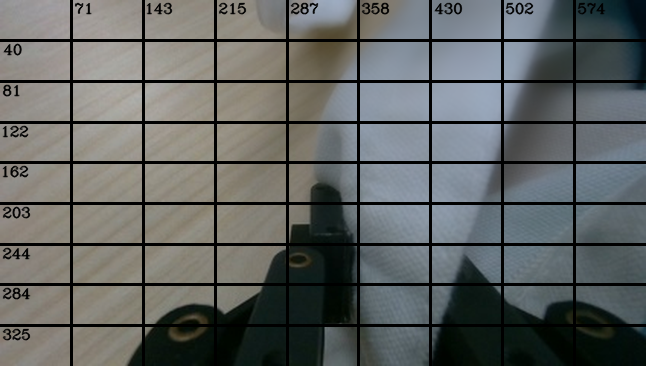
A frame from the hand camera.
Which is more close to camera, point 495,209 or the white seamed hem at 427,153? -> white seamed hem at 427,153
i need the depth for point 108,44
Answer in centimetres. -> 18.9
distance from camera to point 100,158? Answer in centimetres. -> 15.9
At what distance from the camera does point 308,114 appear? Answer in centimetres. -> 17.4
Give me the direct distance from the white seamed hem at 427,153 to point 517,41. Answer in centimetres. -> 2.9
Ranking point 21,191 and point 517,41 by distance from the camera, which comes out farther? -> point 21,191
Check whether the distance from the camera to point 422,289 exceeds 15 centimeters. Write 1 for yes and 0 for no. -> 0
